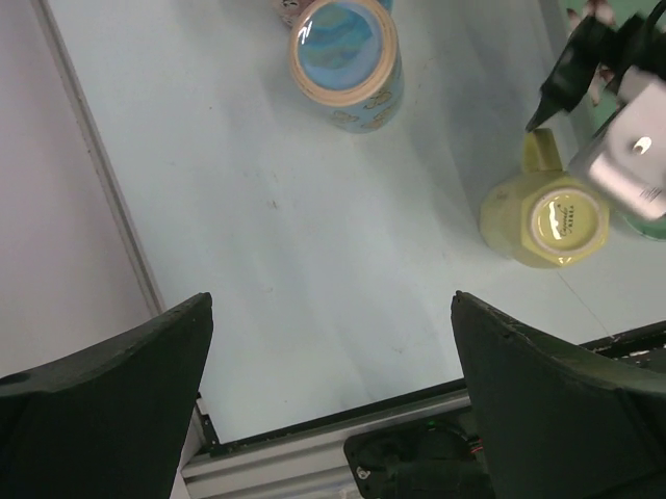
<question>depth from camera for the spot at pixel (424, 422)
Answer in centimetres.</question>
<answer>About 42.6 cm.</answer>
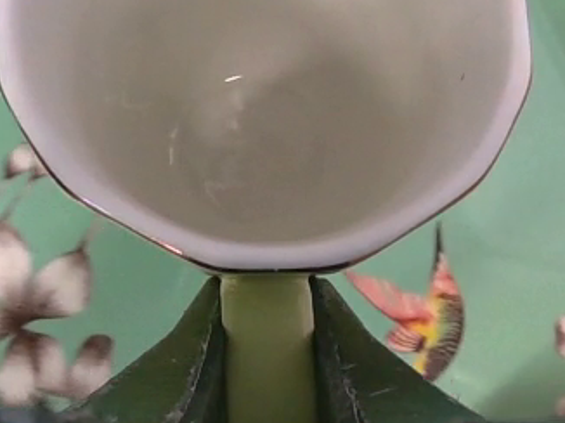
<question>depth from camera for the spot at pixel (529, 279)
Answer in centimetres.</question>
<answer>About 24.6 cm.</answer>
